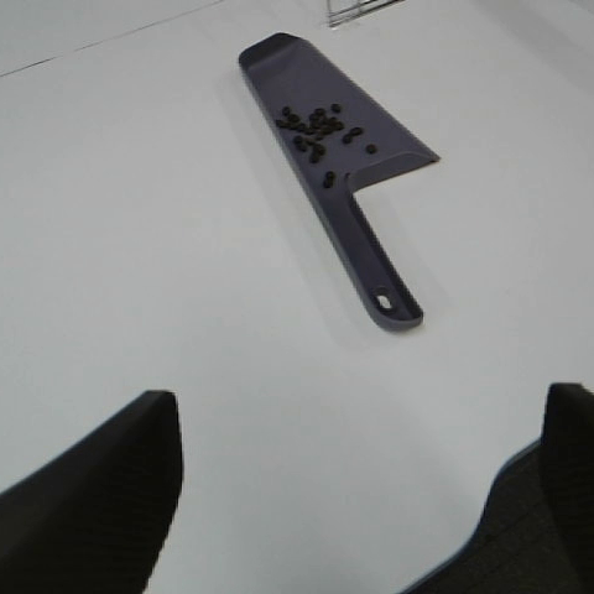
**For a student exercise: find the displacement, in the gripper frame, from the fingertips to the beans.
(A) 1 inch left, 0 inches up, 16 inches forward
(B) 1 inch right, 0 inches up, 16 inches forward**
A

